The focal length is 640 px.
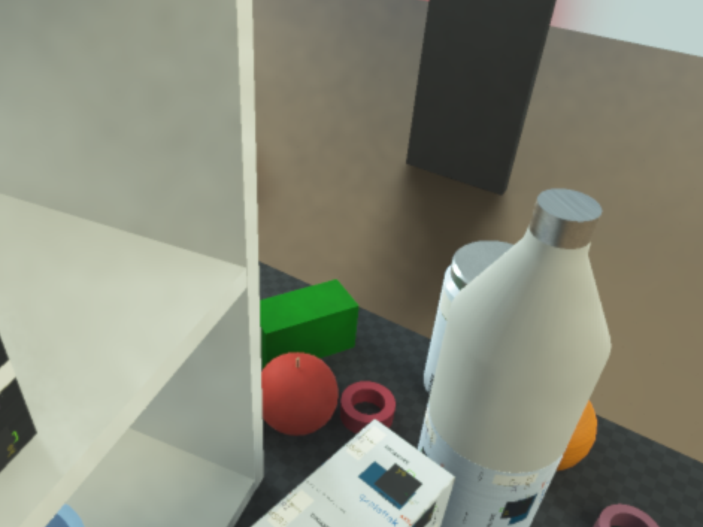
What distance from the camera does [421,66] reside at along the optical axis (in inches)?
101.27

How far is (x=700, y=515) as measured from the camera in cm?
54.3

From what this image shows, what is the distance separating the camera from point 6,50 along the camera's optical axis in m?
0.358

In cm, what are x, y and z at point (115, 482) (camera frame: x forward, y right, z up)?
(50.0, -19.4, -18.0)

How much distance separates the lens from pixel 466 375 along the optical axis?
352 millimetres

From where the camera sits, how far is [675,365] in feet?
6.334

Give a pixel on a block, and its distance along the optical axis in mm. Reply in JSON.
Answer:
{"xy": [308, 321], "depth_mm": 614}

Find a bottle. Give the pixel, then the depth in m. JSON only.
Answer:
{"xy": [512, 390], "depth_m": 0.337}

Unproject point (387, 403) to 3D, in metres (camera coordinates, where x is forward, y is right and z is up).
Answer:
(0.588, 0.032, -0.130)

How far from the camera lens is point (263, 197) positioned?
99.53 inches

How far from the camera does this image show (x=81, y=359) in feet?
1.025

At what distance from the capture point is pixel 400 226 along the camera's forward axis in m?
2.430
